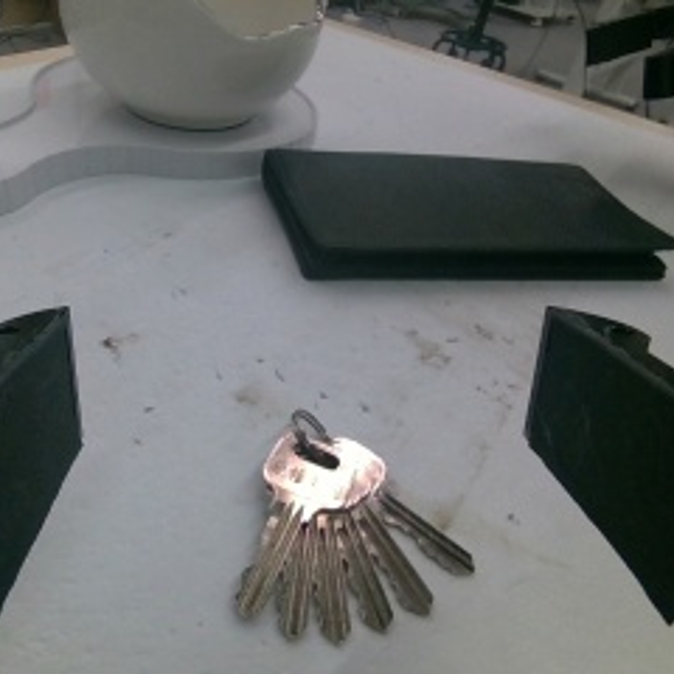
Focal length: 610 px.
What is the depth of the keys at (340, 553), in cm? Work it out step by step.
Physical size ≈ 4.7 cm
Edges: (270, 512), (432, 608)
Apparent size = √((432 − 270)² + (608 − 512)²) = 188 px
Distance = focal length × physical size / apparent size = 610 × 4.7 / 188 = 15.2 cm
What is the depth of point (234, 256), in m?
0.261
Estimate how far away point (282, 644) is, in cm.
13.9
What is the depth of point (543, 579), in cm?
16.2
